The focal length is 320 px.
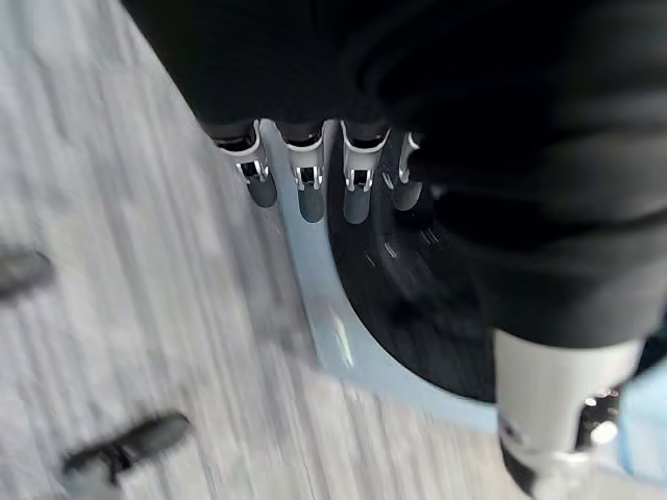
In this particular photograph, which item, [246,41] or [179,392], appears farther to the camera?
[179,392]

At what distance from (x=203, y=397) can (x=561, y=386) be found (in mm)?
638

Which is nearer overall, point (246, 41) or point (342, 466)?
point (246, 41)

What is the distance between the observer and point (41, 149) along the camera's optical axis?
0.47 meters

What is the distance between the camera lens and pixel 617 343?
0.203ft

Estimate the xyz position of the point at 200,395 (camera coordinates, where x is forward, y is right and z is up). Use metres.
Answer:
(0.600, -0.257, -0.232)

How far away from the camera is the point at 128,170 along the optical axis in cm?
53.9

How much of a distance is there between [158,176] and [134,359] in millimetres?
312

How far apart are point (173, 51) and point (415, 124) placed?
0.05 m

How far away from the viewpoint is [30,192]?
18.42 inches

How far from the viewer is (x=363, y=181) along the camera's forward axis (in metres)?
0.15

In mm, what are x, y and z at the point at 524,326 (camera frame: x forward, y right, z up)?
(72, 40, -13)

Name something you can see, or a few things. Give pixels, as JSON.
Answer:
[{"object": "dark door", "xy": [418, 301]}]

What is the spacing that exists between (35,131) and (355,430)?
84.0cm

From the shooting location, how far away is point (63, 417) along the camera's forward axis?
486mm

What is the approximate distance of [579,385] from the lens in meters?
0.08

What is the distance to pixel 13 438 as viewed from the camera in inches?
17.80

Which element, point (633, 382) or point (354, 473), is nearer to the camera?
point (633, 382)
